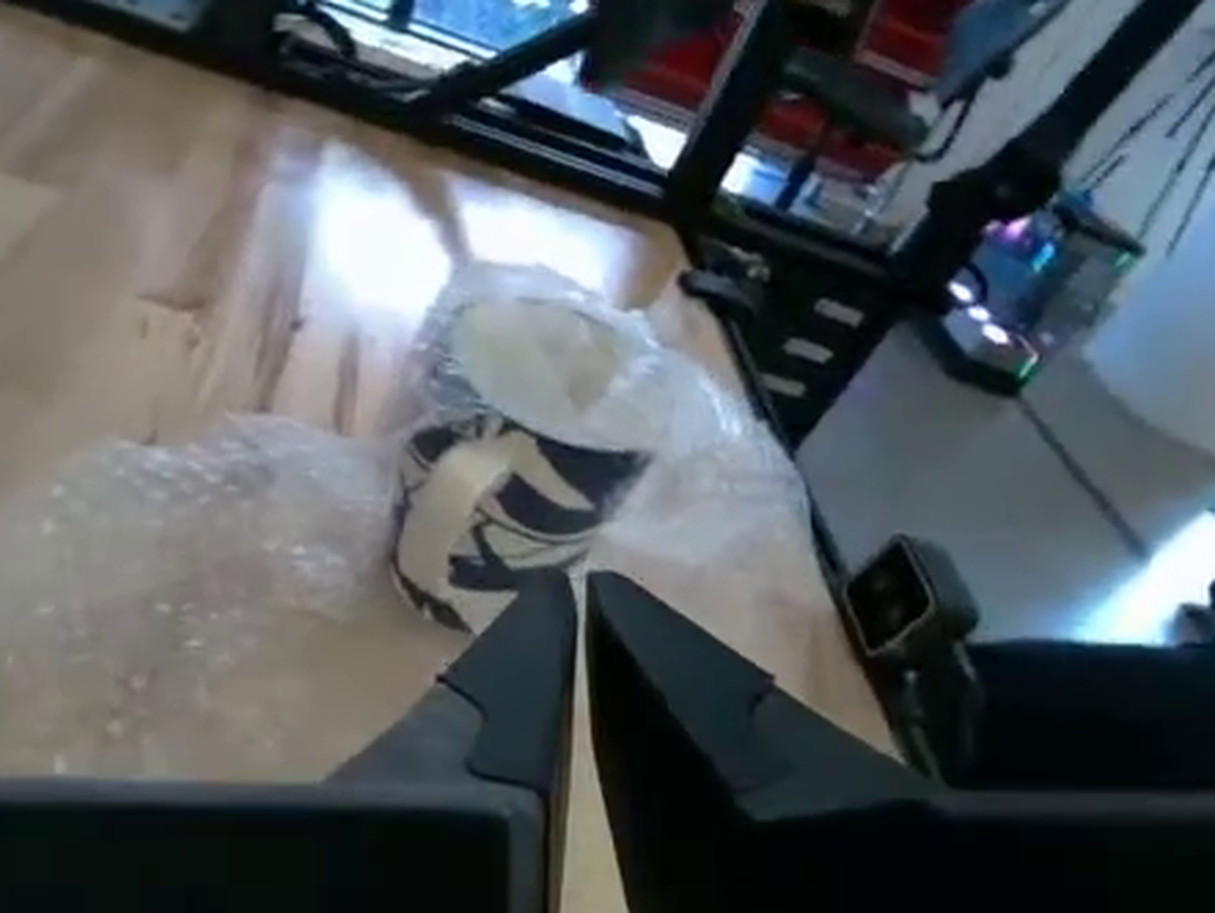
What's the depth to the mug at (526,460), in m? 0.277 m from the camera.
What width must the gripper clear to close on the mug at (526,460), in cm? About 7.1 cm, judging by the image.
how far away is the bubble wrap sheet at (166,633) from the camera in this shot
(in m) It's about 0.296 m away.
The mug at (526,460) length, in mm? Estimated 124 mm.
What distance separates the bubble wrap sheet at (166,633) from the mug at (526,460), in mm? Roughly 134 mm in a straight line.
